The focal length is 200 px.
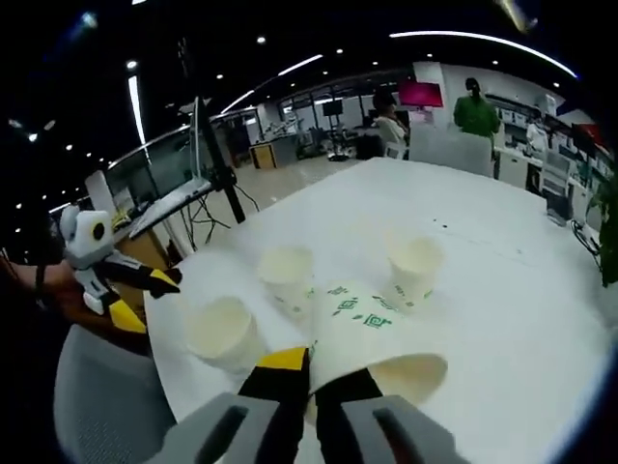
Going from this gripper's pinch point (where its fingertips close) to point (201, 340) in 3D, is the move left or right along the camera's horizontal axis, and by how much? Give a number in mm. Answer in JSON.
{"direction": "left", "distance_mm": 115}

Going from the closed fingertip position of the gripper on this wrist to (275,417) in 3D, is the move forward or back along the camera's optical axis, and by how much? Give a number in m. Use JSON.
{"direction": "back", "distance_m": 0.083}

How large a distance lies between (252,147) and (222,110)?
172.1 centimetres

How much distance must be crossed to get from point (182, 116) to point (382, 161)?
5.80 m

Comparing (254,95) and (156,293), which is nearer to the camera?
(156,293)

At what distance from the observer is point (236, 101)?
4.22 m

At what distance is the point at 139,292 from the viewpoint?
1.30 m

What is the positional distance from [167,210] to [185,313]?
280 mm

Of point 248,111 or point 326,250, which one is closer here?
point 326,250

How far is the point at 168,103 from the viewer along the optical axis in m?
2.78

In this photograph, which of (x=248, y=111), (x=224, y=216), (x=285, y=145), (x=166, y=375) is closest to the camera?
(x=166, y=375)

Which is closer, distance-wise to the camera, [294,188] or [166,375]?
[166,375]

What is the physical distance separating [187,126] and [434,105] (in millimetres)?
5723

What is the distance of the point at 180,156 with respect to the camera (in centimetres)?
435.9

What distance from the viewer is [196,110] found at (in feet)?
1.21

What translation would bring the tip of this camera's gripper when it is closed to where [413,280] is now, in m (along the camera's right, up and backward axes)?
(0.103, 0.017, -0.074)

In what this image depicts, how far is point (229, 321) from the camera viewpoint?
17.8 cm

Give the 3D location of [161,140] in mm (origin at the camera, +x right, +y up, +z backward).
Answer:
(-4040, 2886, -3825)

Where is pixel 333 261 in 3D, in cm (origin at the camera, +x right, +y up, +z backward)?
(4.3, -2.7, -36.9)

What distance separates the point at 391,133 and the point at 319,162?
2.68 metres

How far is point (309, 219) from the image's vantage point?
0.52 meters

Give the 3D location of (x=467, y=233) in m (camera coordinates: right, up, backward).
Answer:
(0.353, 0.029, -0.351)

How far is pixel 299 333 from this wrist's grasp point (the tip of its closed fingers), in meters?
0.15

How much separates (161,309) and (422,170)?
40.28 inches

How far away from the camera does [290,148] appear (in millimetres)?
4400

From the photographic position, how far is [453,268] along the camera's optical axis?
0.29 meters

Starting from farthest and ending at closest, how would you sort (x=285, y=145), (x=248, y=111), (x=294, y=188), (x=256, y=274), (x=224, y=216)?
(x=248, y=111) → (x=285, y=145) → (x=294, y=188) → (x=224, y=216) → (x=256, y=274)
